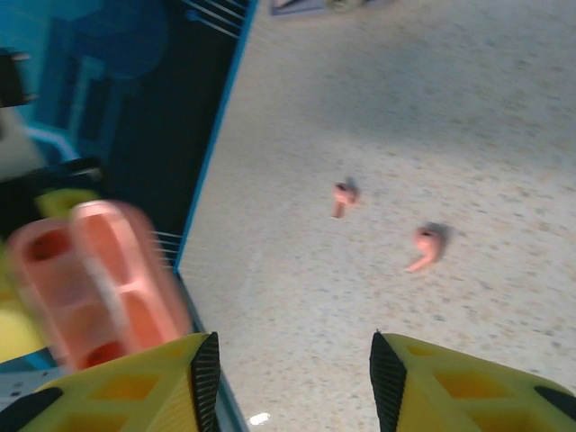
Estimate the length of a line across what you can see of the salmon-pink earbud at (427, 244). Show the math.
Real size ≈ 2.4 cm
Endpoints: (424, 265), (430, 230)
Size in the image = sqrt((430 - 424)^2 + (265 - 230)^2) = 36 px
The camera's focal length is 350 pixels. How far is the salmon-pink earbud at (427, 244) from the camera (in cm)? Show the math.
Distance from the camera = focal length * real size / size in the image = 350 * 2.4 / 36 = 23.3 cm
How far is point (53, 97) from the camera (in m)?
0.598
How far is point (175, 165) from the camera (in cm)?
72.3
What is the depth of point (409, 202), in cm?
25.6
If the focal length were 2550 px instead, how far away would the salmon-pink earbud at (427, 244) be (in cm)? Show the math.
Distance from the camera = focal length * real size / size in the image = 2550 * 2.4 / 36 = 170.0 cm
